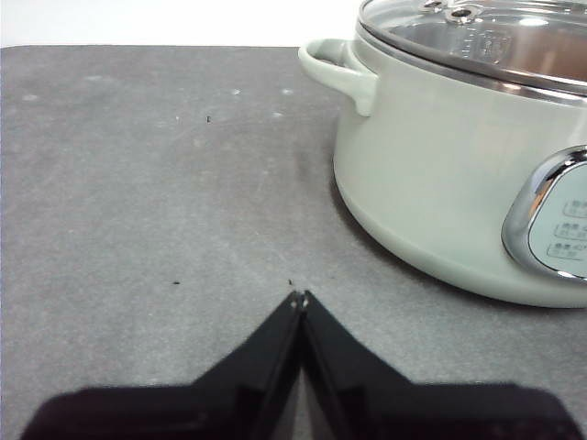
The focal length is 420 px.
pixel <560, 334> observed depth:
0.247 m
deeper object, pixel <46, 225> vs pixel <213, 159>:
pixel <213, 159>
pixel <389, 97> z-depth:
0.226 m
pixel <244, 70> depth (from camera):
0.592 m
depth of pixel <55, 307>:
0.251 m
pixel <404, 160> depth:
0.231 m
